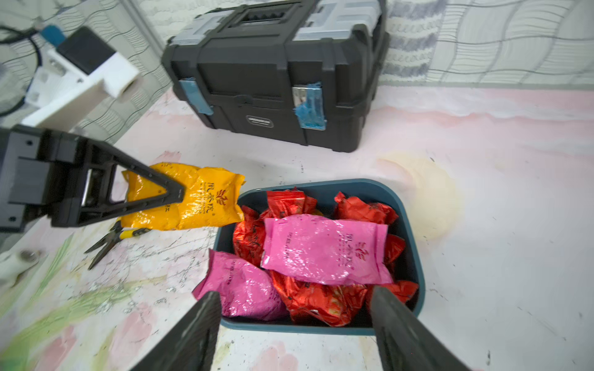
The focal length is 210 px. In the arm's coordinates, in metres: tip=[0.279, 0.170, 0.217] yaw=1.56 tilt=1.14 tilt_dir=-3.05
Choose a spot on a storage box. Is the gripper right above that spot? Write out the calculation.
Storage box: at (321, 329)
Going straight down, the gripper lands at: (324, 329)
Offset right in the image ≈ -0.004 m
Offset up in the image ≈ 0.000 m
Image right, in the arm's axes = (cos(yaw), sin(yaw)) = (cos(1.56), sin(1.56)) = (0.011, 1.000)
Image up, in the arm's axes = (-sin(yaw), cos(yaw)) = (-1.000, 0.011)
Move = offset right × image right + offset up × image up = -0.004 × (0.011, 1.000) + 0.000 × (-1.000, 0.011) = (0.000, -0.004) m
Target = tip + move = (0.279, 0.170) + (0.000, -0.004) = (0.279, 0.166) m
Distance to move = √(0.000² + (-0.004)²) = 0.004 m
Lined up (within 0.02 m)? 0.004 < 0.02, so yes
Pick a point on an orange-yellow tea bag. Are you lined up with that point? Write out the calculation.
Orange-yellow tea bag: at (206, 195)
Going straight down, the gripper lands at: (324, 329)
Offset right in the image ≈ -0.107 m
Offset up in the image ≈ 0.103 m
Image right, in the arm's axes = (cos(yaw), sin(yaw)) = (cos(1.56), sin(1.56)) = (0.011, 1.000)
Image up, in the arm's axes = (-sin(yaw), cos(yaw)) = (-1.000, 0.011)
Move = offset right × image right + offset up × image up = -0.107 × (0.011, 1.000) + 0.103 × (-1.000, 0.011) = (-0.104, -0.106) m
Target = tip + move = (0.279, 0.170) + (-0.104, -0.106) = (0.175, 0.064) m
Distance to move = √((-0.104)² + (-0.106)²) = 0.148 m
Lined up (within 0.02 m)? 0.148 ≥ 0.02, so no
